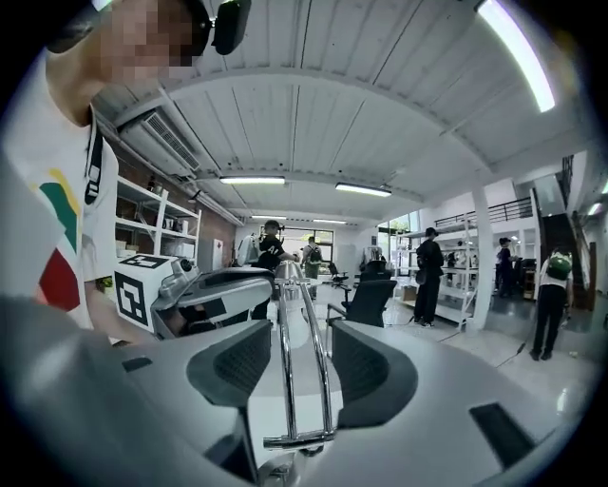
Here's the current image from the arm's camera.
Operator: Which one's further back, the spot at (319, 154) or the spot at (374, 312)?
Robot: the spot at (319, 154)
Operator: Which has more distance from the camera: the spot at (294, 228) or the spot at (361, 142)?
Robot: the spot at (294, 228)
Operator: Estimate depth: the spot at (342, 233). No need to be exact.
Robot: 4.7 metres
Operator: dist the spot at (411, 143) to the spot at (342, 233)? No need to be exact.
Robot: 3.3 metres
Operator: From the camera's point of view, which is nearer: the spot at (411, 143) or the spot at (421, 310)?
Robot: the spot at (411, 143)
